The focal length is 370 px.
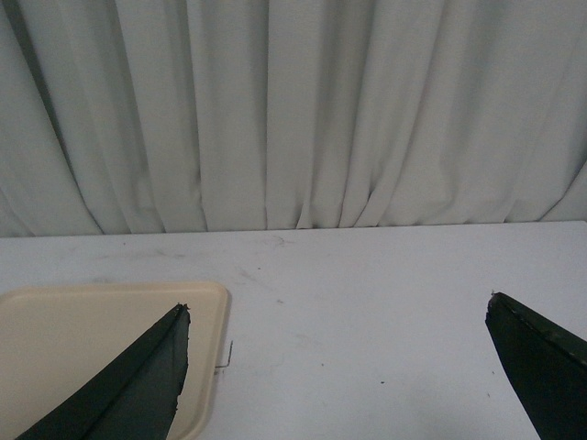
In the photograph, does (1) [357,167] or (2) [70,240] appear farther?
(2) [70,240]

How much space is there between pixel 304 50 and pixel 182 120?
0.182 meters

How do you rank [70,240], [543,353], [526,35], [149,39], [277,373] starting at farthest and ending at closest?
1. [70,240]
2. [526,35]
3. [149,39]
4. [277,373]
5. [543,353]

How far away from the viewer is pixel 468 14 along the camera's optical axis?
44.2cm

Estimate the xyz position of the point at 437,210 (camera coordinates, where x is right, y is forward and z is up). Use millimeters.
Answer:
(244, 617, 24)

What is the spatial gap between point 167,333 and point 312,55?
16.67 inches

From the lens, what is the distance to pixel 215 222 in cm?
61.0

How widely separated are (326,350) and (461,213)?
0.367m

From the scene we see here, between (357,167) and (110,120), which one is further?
(357,167)

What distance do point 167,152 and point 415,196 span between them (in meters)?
0.388

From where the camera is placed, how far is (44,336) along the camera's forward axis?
1.412 feet

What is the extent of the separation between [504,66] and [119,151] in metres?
0.533

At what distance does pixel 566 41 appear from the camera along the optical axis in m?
0.458

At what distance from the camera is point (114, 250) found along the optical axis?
1.906ft

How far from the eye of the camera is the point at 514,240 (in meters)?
0.600

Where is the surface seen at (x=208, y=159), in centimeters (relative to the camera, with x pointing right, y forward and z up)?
(-12.2, 52.2, 9.4)

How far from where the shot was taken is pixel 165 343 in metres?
0.083

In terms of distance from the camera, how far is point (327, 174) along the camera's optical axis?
56.1cm

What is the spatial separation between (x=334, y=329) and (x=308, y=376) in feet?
0.240

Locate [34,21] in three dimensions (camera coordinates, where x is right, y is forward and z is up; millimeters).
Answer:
(-308, 430, 241)

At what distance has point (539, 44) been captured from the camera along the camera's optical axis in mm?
459

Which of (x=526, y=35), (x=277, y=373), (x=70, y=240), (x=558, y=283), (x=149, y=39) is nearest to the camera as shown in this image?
(x=277, y=373)

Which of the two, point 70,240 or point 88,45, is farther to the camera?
point 70,240
